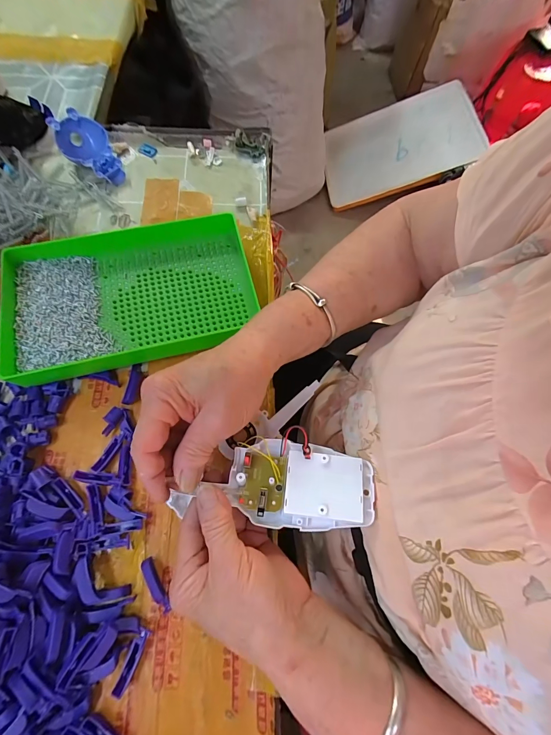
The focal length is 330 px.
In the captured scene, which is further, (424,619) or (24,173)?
(24,173)

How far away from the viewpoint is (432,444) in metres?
0.20

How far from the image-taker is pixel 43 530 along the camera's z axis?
0.26 metres

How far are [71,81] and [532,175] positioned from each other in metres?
0.70

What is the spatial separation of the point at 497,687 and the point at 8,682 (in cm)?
30.5

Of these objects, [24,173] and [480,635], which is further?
[24,173]

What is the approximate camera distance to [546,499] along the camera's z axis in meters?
0.16

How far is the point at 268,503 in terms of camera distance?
0.25 m

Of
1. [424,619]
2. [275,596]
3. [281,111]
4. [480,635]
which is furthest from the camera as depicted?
[281,111]

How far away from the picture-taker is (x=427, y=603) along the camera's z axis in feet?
0.61

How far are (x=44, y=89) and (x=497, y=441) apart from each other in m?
0.77

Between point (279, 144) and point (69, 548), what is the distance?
112.3 cm

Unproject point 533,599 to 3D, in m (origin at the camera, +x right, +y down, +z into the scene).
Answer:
(0.114, 0.102, 0.146)

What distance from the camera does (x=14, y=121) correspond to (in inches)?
15.97

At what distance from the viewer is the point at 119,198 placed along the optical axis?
1.370ft

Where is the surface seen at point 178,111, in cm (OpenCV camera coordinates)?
(-40.2, -106.2, 137.8)

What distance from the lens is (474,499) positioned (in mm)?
177

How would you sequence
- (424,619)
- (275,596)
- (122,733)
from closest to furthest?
(424,619) < (275,596) < (122,733)

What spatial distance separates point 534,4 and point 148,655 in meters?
1.99

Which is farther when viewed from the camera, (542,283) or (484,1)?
(484,1)

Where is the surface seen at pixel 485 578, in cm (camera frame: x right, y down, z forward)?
(10.2, 10.2, 16.1)

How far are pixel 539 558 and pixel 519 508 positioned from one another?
0.02m

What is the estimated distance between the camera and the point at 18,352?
317mm
